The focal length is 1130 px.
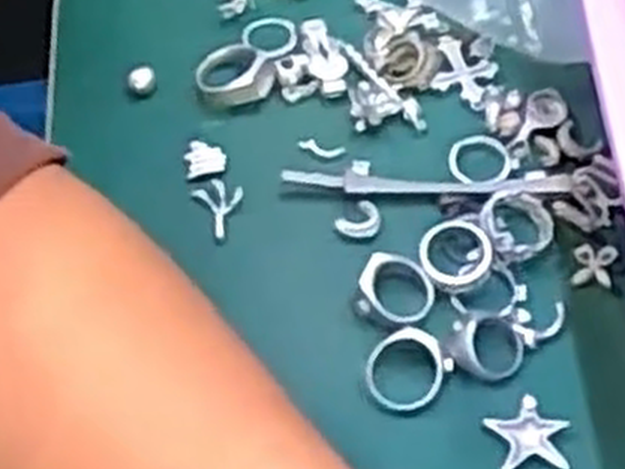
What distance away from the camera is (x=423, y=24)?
421 millimetres

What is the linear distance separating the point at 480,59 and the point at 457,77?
0.46 inches

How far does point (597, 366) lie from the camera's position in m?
0.354

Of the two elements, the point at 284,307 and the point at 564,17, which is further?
the point at 564,17

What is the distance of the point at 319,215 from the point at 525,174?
71 mm

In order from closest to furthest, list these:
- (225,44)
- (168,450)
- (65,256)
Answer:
1. (168,450)
2. (65,256)
3. (225,44)

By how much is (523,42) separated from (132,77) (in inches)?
5.57

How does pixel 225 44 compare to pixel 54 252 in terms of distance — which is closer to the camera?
pixel 54 252

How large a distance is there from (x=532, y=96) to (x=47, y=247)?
18.8 centimetres

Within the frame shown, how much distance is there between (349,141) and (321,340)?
7.8 centimetres

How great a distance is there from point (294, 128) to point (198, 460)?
0.534ft

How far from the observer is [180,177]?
1.286 feet

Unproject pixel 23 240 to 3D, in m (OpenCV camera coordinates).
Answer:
(-0.077, 0.002, 0.299)

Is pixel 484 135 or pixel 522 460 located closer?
pixel 522 460

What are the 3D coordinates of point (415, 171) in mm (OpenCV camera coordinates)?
(36, -22, 392)

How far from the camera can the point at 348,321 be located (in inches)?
14.19

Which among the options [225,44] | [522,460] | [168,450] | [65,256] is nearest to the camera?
[168,450]

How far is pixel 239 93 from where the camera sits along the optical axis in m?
0.403

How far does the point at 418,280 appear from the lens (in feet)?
1.193

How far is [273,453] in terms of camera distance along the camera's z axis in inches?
10.70

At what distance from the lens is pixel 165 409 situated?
0.905 ft

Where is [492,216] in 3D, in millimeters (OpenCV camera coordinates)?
(59, -6, 375)

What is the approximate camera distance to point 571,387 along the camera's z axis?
35.0 cm
